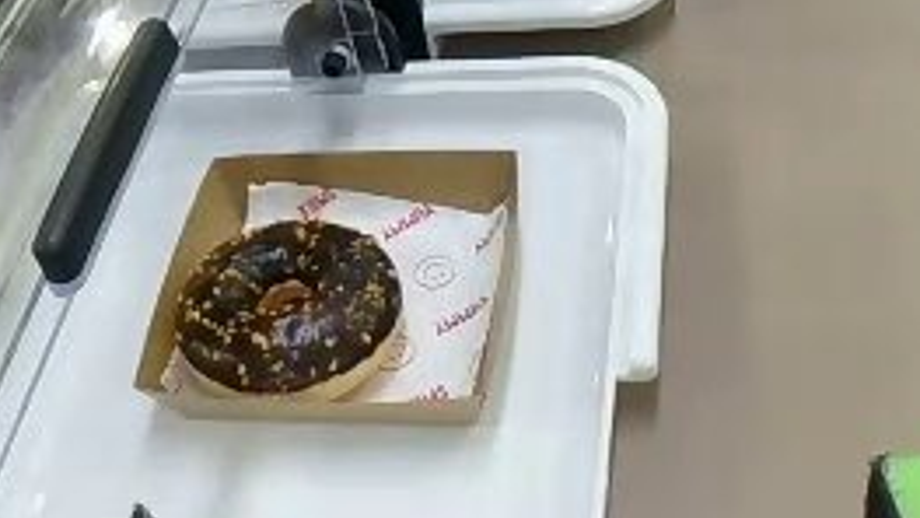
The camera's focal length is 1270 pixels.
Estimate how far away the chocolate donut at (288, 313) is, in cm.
52.5
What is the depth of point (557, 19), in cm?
61.9
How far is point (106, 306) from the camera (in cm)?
56.0
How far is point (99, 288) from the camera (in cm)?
56.9
